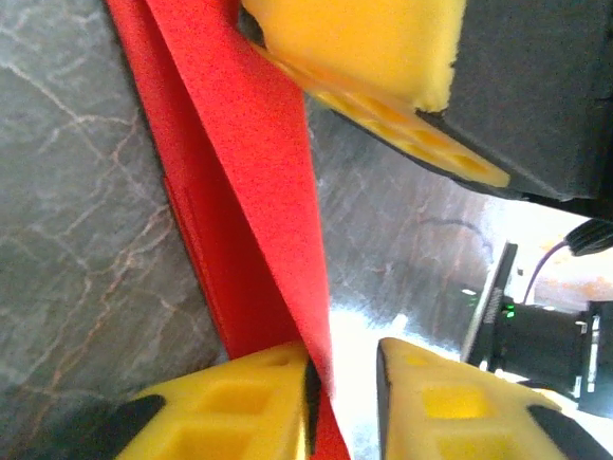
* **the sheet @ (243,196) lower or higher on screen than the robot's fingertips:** Higher.
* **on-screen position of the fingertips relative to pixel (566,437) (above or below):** Above.
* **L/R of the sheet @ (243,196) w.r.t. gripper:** Left.
